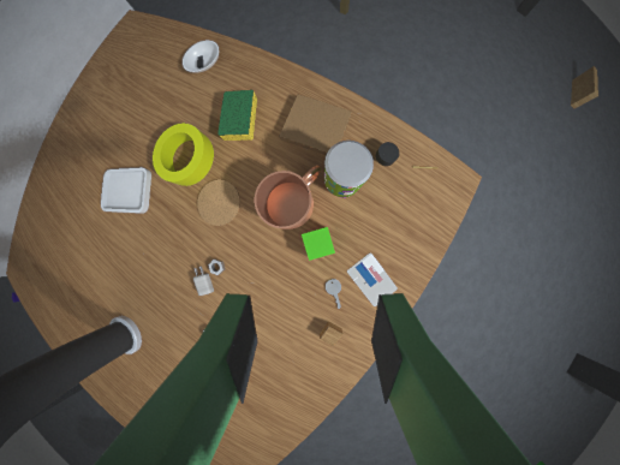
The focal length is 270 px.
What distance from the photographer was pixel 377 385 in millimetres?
1322

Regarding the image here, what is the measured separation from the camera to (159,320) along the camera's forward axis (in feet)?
1.590

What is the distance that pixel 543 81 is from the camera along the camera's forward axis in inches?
49.02

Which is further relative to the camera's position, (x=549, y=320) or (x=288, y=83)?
(x=549, y=320)

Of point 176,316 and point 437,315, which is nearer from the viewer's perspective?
point 176,316

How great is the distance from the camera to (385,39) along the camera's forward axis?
4.275ft

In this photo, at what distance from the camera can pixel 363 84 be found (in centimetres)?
131.3

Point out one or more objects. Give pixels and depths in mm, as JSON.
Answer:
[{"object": "card", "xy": [371, 279], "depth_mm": 464}, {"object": "cap", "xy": [387, 154], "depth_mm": 434}, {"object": "block", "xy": [319, 243], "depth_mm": 426}, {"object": "mug", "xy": [286, 198], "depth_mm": 467}, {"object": "cube", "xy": [331, 333], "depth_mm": 440}, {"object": "key", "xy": [334, 288], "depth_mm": 465}]

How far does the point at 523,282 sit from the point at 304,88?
5.515 ft

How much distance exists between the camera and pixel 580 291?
49.09 inches

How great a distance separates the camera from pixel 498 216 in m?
1.284

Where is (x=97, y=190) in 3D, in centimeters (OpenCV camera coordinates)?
(-50.6, -8.9, 49.1)

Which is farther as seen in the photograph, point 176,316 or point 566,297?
point 566,297

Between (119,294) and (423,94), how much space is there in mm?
1649

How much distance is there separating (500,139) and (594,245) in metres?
1.266

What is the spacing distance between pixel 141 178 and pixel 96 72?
1.396 feet

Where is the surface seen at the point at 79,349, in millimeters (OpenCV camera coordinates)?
(-398, 215, 314)

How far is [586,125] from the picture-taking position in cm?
122.5
